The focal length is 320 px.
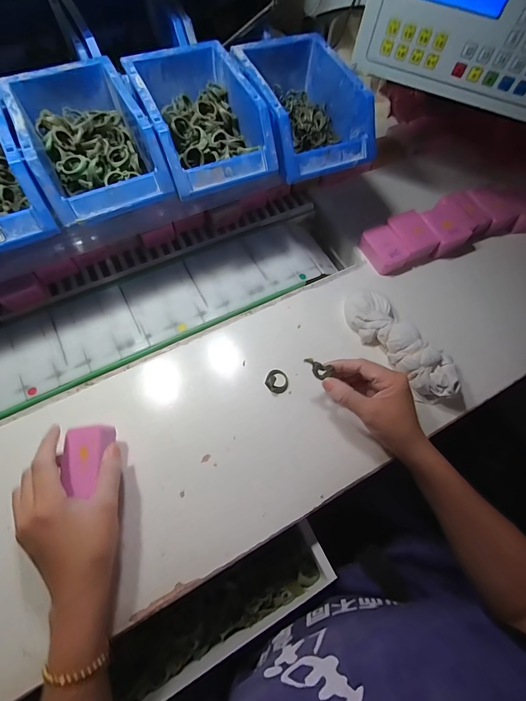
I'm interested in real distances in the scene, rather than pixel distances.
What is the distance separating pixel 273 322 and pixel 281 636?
0.360 metres

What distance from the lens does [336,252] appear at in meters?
0.534

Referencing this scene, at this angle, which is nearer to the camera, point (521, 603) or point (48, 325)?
point (521, 603)

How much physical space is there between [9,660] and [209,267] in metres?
0.472

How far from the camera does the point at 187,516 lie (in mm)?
350

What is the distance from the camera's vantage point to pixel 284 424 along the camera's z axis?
0.395 metres

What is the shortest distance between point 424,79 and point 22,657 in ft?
2.437

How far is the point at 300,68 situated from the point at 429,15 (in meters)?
0.162

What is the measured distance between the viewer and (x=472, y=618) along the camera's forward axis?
0.261 metres

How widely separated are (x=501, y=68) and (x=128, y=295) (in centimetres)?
51.9

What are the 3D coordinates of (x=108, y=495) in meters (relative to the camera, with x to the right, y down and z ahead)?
(-0.147, 0.139, 0.308)

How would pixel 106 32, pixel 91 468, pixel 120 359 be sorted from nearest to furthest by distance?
pixel 91 468
pixel 120 359
pixel 106 32

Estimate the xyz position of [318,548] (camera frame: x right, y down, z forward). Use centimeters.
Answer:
(6.6, 23.6, 38.3)

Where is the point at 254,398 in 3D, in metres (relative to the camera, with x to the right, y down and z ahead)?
(-0.010, 0.060, 0.405)

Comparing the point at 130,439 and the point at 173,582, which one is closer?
the point at 173,582

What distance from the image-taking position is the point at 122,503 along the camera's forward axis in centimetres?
35.2

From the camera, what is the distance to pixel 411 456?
0.357 m

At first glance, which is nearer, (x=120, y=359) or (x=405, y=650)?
(x=405, y=650)

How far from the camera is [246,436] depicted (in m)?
0.386

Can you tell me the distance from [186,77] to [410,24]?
0.269 metres

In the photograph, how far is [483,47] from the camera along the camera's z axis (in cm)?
35.5

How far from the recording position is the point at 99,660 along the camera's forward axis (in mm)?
266

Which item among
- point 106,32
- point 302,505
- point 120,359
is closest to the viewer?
point 302,505
